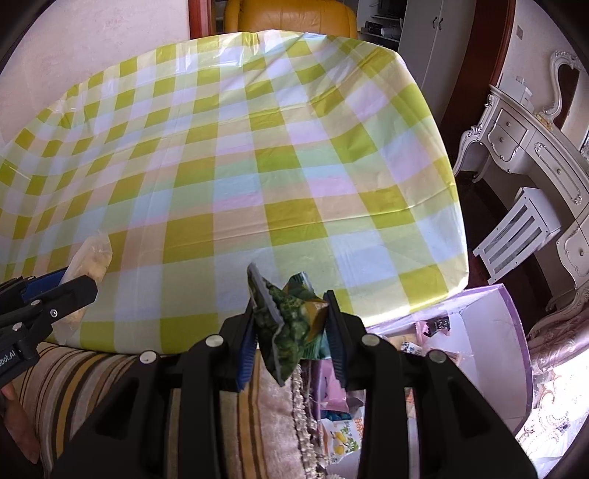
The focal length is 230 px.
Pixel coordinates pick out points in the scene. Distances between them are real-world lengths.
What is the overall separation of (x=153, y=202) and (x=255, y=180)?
13.5 cm

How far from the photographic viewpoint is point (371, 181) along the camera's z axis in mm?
272

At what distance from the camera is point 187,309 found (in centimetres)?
17.7

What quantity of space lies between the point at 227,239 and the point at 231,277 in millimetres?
42

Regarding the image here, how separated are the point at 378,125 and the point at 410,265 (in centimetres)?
19.8

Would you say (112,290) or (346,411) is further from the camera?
(346,411)

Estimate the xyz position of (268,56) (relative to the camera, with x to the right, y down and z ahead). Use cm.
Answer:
(-6.0, -44.3, 40.4)

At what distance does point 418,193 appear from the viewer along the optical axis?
9.62 inches

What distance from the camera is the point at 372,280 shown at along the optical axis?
201 mm

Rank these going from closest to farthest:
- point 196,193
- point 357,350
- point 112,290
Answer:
1. point 357,350
2. point 112,290
3. point 196,193

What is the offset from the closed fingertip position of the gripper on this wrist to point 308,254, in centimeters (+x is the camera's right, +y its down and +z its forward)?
(1.3, -2.5, 8.4)

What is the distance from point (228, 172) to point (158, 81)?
40.9cm

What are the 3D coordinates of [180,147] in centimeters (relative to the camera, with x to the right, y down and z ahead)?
(-18.4, -15.6, 31.4)

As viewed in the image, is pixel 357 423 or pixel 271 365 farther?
pixel 357 423

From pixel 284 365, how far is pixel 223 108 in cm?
44.3

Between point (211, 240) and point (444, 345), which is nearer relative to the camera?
point (211, 240)

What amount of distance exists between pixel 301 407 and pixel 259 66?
59.9 cm

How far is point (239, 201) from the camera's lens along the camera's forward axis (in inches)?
9.78

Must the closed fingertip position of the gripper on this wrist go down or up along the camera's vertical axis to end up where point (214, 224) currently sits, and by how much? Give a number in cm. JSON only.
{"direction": "up", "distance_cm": 5.5}

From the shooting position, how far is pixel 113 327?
0.517ft

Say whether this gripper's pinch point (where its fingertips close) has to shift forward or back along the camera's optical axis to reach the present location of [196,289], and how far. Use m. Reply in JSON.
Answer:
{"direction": "forward", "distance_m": 0.059}

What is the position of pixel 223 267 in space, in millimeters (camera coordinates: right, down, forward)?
(-65, 22, 202)

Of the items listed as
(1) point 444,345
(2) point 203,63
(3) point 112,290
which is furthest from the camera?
(2) point 203,63

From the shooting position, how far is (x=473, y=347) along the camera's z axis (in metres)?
0.274

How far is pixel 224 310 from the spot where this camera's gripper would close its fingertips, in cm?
8.1

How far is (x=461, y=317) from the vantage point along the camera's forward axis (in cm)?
31.1

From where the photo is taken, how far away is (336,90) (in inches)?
12.64
